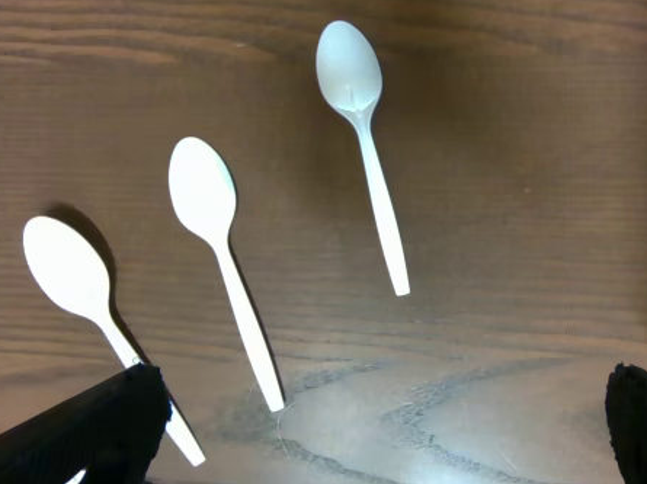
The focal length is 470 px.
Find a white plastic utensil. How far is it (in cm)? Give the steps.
Position in the image: (204, 195)
Opposite edges: (184, 138), (275, 410)
Span in the image = √((275 − 184)² + (410 − 138)²) = 287 px
Real span ≈ 16.9 cm
Depth = focal length × real span / span in the image = 470 × 16.9 / 287 = 27.7 cm
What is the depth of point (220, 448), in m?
0.273
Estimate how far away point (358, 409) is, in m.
0.273
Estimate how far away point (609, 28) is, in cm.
28.3
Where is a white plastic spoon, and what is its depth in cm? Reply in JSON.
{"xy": [64, 260], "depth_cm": 27.0}
